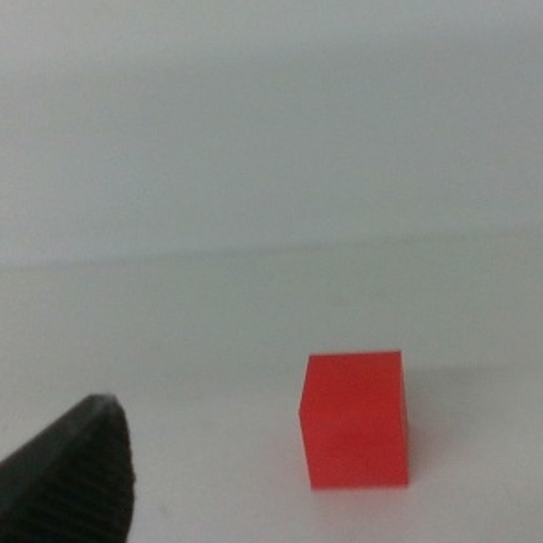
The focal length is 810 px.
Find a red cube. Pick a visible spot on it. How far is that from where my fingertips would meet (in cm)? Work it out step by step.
Where the fingertips would meet: at (372, 455), depth ≈ 11.9 cm
Red cube: at (352, 420), depth ≈ 38.2 cm
Ahead = object depth - fingertip depth = 38.2 - 11.9 = 26.3 cm
Right of the fingertips ≈ 0.7 cm
Down from the fingertips ≈ 5.4 cm
Total distance = √(ahead² + right² + down²) = √(26.3² + 0.7² + 5.4²) = 26.9 cm
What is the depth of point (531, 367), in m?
0.490
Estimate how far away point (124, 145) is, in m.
0.649
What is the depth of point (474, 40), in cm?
59.5
